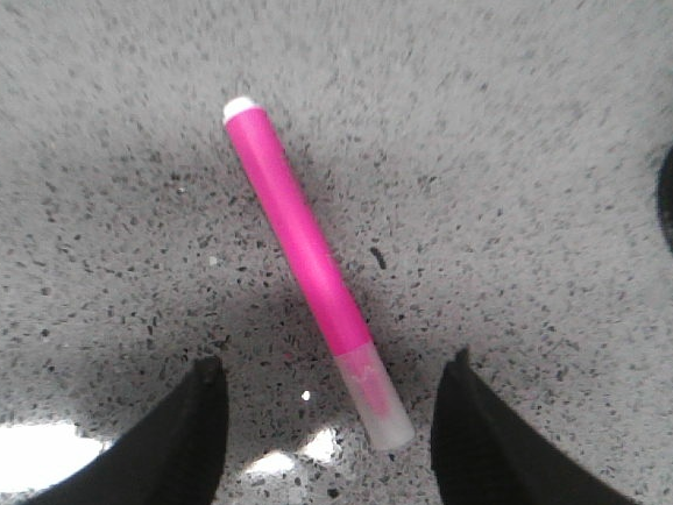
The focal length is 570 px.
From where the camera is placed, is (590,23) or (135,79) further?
(590,23)

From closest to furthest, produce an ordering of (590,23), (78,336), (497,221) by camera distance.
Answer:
(78,336) → (497,221) → (590,23)

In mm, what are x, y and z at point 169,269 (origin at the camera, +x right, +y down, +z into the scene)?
(-58, 6, 200)

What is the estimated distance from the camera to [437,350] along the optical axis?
8.58 inches

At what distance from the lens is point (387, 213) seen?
0.22m

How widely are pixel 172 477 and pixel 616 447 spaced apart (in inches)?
8.06

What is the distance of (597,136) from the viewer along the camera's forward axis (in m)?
0.24

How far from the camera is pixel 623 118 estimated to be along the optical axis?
0.25 m

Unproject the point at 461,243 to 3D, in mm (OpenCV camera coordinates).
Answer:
(49, -3, 224)

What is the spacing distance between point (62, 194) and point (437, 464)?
0.496 ft

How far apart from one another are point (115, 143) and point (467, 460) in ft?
0.53

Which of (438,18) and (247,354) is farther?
(438,18)

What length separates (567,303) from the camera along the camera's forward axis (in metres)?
0.23

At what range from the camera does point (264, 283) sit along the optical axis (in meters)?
0.21

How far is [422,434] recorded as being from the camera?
0.21 m

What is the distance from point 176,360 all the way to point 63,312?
0.130 feet

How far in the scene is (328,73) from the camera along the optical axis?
221mm

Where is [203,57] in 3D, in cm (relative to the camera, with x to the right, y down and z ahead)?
(-4.9, -7.2, 21.1)

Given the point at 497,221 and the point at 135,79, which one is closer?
the point at 135,79

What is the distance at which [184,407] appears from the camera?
3.55 inches

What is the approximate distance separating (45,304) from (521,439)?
0.16m

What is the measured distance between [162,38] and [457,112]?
116mm

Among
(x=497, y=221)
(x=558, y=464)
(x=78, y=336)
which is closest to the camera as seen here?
(x=558, y=464)
